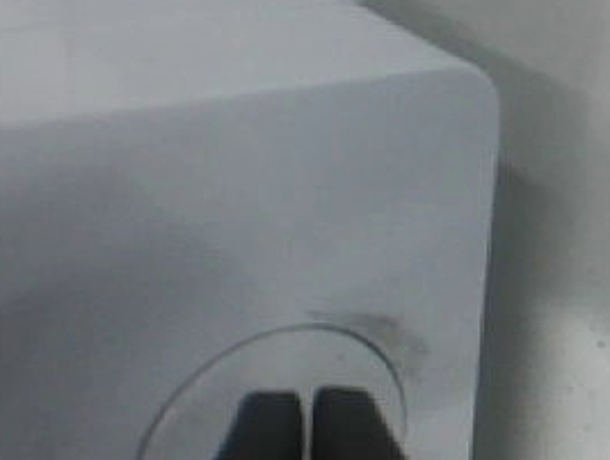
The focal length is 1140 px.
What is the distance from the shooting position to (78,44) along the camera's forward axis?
13.3 cm

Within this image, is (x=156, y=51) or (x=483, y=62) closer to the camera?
(x=156, y=51)

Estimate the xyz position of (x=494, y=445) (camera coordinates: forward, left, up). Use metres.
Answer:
(0.179, -0.029, -0.033)

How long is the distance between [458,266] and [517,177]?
1.07 inches

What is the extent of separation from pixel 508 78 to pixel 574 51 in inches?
0.60

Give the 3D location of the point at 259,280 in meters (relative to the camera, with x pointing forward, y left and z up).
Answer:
(0.129, 0.005, -0.006)

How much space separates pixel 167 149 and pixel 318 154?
18 mm

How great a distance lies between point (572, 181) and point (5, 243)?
7.7 centimetres

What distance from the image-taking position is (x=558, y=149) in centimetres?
15.4

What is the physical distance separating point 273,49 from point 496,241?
54 mm

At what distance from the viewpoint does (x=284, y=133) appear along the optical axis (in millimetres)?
124

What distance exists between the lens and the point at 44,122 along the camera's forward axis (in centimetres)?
11.2

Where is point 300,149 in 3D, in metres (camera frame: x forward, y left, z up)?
(0.126, 0.001, 0.009)

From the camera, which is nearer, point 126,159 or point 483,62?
point 126,159

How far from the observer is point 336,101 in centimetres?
12.6

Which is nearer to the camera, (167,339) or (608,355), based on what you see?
(167,339)

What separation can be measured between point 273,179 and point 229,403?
27mm

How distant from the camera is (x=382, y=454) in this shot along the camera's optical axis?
0.103 metres

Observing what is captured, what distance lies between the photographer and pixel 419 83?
0.131 metres

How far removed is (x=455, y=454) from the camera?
15.4 cm

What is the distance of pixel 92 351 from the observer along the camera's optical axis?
122mm
